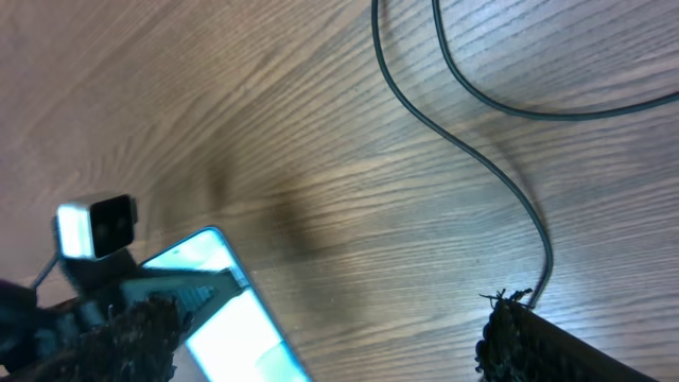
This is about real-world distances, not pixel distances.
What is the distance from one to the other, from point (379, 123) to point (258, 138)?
0.126 metres

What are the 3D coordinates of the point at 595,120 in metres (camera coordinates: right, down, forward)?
(0.175, -0.046, 0.230)

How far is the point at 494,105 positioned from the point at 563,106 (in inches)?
1.74

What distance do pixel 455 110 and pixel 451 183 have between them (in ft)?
0.190

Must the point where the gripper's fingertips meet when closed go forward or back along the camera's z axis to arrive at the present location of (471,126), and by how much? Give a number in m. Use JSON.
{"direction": "forward", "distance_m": 0.168}

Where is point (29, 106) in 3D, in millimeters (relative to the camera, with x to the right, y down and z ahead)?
(-440, -118, 488)

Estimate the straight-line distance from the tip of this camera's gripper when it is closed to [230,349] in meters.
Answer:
0.204

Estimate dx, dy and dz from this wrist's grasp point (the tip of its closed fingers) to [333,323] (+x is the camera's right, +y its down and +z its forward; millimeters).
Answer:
(-3, 112, 283)

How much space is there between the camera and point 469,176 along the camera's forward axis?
0.274 meters

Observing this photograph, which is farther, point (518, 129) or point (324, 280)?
point (324, 280)

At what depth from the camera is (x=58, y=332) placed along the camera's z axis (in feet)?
0.866

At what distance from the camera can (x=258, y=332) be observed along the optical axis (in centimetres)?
25.5

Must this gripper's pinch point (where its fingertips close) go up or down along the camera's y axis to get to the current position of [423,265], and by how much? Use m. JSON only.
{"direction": "down", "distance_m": 0.035}

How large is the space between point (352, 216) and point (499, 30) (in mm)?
191

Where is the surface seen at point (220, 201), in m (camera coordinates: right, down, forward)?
(-0.132, 0.013, 0.391)

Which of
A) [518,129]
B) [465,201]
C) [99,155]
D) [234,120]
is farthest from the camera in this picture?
[99,155]

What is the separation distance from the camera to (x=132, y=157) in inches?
16.93

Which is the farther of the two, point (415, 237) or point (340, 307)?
point (340, 307)

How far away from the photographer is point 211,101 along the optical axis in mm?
354

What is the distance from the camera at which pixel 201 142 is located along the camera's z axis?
37.7cm

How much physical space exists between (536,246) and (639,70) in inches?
5.35

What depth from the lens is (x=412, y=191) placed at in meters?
0.297

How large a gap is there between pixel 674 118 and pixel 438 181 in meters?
0.151

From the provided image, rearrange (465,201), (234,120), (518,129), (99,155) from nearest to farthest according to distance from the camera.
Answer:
1. (518,129)
2. (465,201)
3. (234,120)
4. (99,155)

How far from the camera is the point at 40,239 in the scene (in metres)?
0.593

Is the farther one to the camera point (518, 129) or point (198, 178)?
point (198, 178)

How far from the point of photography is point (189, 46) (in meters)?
0.346
